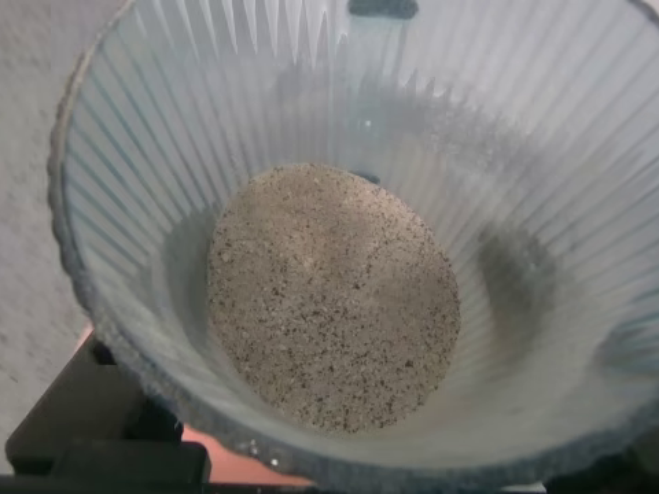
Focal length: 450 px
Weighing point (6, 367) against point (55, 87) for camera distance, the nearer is point (6, 367).
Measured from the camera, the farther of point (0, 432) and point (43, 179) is point (43, 179).
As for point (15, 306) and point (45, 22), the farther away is point (45, 22).
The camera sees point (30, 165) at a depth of 30.3 centimetres.
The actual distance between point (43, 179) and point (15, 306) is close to 9.1 centimetres.
